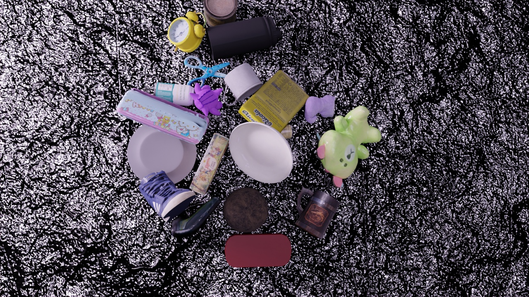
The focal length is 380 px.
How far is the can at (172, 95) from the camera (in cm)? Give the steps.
Edges: (154, 88), (194, 92)
Actual size ~ 10.4 cm
Apparent size = sqrt((194 - 154)**2 + (92 - 88)**2) = 40 px
Depth = focal length * actual size / apparent size = 380 * 10.4 / 40 = 98.8 cm
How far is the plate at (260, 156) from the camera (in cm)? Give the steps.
Edges: (230, 151), (291, 151)
Actual size ~ 15.9 cm
Apparent size = 291 - 230 = 61 px
Depth = focal length * actual size / apparent size = 380 * 15.9 / 61 = 99.0 cm
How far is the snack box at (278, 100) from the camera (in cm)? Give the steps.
Edges: (288, 76), (248, 121)
Actual size ~ 16.3 cm
Apparent size = sqrt((288 - 248)**2 + (121 - 76)**2) = 60 px
Depth = focal length * actual size / apparent size = 380 * 16.3 / 60 = 103.2 cm
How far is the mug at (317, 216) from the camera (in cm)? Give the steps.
Edges: (323, 191), (304, 230)
Actual size ~ 11.6 cm
Apparent size = sqrt((323 - 304)**2 + (230 - 191)**2) = 43 px
Depth = focal length * actual size / apparent size = 380 * 11.6 / 43 = 102.5 cm
